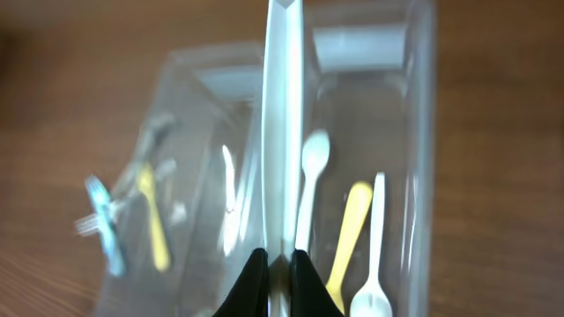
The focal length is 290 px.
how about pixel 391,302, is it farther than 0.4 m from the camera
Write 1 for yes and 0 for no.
0
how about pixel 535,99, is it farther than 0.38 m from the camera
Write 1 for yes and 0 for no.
0
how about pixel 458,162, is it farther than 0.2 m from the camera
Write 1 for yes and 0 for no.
1
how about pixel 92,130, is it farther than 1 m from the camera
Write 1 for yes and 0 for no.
0
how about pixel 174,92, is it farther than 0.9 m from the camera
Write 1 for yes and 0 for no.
0
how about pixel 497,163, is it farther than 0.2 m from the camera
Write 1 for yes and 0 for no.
1
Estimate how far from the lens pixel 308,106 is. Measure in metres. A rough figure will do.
About 0.35 m
